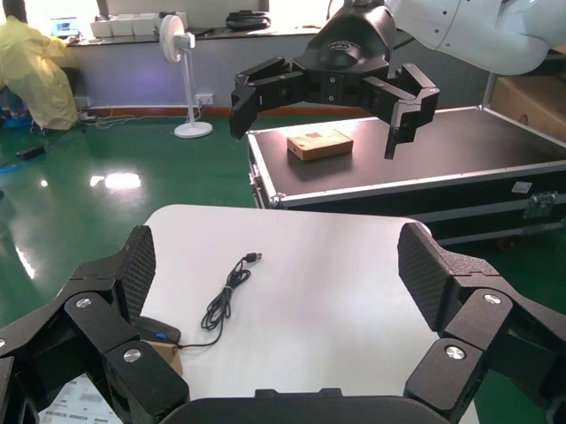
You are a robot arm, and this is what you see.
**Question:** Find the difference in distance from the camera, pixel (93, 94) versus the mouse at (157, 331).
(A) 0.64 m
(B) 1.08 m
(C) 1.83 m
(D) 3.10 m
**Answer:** D

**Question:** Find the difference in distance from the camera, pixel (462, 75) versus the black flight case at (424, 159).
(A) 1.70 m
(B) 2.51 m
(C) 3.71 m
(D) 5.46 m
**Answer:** A

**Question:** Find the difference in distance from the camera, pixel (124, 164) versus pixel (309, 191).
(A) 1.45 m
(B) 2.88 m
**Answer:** A

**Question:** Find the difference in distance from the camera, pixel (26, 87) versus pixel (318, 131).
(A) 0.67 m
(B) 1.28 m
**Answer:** B

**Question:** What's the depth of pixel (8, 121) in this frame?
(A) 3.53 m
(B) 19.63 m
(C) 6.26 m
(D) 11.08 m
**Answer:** A

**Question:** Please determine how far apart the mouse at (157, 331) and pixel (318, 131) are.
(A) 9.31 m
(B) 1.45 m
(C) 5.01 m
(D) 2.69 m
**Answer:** B

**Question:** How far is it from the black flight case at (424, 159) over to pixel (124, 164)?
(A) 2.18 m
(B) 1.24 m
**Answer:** A

